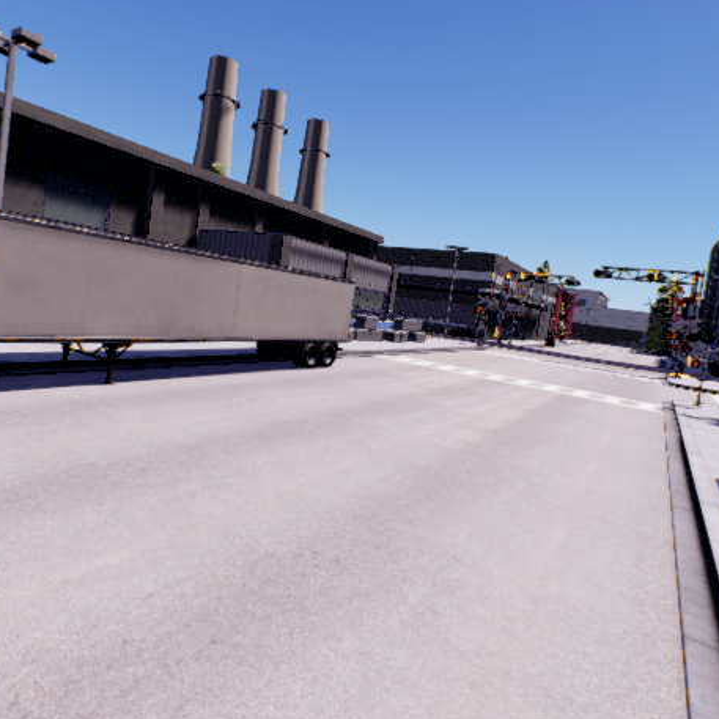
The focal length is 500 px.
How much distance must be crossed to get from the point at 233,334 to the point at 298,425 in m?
5.98

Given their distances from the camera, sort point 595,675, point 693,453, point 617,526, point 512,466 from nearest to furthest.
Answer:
1. point 595,675
2. point 617,526
3. point 512,466
4. point 693,453

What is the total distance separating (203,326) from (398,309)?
4968 cm

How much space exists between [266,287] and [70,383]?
23.7 ft

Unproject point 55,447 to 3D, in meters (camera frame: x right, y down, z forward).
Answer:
(-5.17, 1.47, 8.39)

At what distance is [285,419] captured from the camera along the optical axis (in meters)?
12.5

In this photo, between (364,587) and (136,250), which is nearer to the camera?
(364,587)

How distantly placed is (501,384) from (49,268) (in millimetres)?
20088

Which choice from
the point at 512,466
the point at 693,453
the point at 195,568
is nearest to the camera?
the point at 195,568

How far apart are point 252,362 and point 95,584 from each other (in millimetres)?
16031

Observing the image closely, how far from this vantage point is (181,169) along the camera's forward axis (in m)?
32.3

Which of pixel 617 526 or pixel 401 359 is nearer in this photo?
pixel 617 526

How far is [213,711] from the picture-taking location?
3852mm

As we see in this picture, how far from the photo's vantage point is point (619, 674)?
507cm

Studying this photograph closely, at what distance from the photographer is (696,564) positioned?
7.63 metres

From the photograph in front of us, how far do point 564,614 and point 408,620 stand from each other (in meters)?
1.86

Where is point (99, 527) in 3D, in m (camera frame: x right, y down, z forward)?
(-3.16, 2.02, 6.10)

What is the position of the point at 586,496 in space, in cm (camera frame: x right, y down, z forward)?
(429, 257, 1010)

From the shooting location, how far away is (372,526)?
289 inches

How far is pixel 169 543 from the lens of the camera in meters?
6.01

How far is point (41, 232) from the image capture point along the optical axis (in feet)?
35.6

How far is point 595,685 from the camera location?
4865 mm

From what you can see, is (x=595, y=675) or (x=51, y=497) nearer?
(x=595, y=675)
